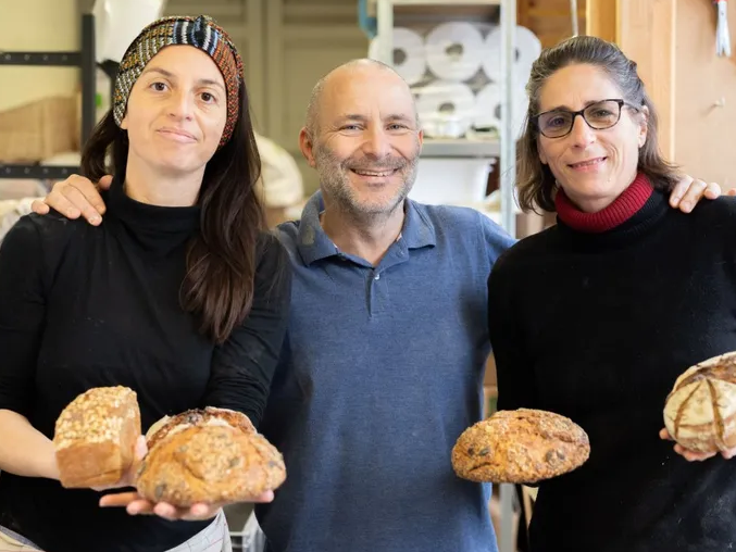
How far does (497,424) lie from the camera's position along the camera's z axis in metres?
1.45

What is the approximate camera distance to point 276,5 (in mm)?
5279

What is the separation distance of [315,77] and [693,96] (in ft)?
10.1

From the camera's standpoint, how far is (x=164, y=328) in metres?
1.39

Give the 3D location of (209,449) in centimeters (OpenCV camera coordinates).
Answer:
(-22, 24, 119)

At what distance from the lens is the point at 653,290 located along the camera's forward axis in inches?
57.5

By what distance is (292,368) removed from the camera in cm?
167

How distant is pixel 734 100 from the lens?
2.65 meters

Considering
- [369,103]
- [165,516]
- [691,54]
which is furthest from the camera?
[691,54]

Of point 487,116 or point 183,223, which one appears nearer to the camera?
point 183,223

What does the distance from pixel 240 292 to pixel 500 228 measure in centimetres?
71

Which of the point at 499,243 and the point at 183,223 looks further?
the point at 499,243

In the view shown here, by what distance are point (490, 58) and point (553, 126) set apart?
1.73 m

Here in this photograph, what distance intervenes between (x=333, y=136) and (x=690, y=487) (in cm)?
92

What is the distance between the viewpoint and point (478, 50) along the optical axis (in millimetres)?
3198

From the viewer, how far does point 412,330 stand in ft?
5.49

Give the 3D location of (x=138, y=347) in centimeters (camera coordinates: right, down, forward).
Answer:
(-37, 11, 137)

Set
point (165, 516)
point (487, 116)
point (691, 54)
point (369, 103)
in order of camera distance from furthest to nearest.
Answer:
point (487, 116) > point (691, 54) > point (369, 103) > point (165, 516)

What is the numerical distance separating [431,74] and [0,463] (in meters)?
2.30

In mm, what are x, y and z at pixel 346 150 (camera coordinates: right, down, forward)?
(-43, -248, 1709)

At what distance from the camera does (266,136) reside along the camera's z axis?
5.35 metres

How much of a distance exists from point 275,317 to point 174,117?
0.38 m

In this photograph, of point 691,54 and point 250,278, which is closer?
point 250,278
